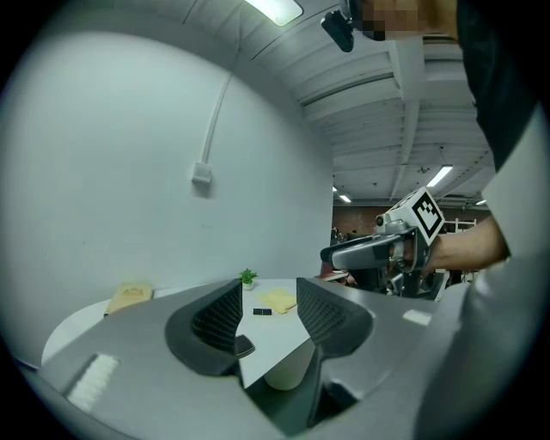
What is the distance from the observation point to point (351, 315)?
5.2cm

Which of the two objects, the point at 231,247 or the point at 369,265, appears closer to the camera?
the point at 369,265

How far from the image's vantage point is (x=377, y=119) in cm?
123.8

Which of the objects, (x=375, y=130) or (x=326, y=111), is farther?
(x=375, y=130)

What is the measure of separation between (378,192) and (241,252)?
5487 millimetres

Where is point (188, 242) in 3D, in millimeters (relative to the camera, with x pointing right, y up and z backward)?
(-414, -124, -569)

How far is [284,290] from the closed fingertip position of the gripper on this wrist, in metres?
0.648

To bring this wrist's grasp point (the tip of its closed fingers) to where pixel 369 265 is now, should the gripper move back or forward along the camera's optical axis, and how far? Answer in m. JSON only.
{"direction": "forward", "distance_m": 0.024}

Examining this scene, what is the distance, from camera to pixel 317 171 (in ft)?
5.116

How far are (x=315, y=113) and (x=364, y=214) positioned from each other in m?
4.912

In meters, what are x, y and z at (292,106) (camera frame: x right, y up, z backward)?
(0.221, 1.235, -1.160)

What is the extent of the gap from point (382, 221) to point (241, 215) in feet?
2.358

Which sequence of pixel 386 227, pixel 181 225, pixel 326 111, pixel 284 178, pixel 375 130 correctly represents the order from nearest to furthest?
pixel 386 227
pixel 181 225
pixel 284 178
pixel 326 111
pixel 375 130

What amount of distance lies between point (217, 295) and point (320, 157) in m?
1.921

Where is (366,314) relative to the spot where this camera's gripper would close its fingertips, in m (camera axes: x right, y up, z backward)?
(0.038, 0.006, 0.064)

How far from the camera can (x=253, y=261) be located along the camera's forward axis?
0.873 meters

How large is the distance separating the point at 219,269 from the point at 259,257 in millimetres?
311

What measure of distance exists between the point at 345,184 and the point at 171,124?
455.5cm

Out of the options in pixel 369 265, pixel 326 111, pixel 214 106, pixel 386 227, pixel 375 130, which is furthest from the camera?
pixel 375 130

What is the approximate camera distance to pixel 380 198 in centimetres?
434.8

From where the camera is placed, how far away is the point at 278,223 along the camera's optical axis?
104.1cm

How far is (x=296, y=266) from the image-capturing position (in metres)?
1.272

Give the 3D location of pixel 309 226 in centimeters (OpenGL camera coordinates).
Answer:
(42.6, -10.0, -144.8)

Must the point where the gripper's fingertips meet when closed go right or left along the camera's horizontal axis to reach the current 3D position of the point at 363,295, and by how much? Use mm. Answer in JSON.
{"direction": "right", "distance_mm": 49}

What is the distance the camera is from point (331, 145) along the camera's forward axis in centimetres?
200.9

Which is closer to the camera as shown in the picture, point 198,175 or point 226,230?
point 198,175

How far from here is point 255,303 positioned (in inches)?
20.38
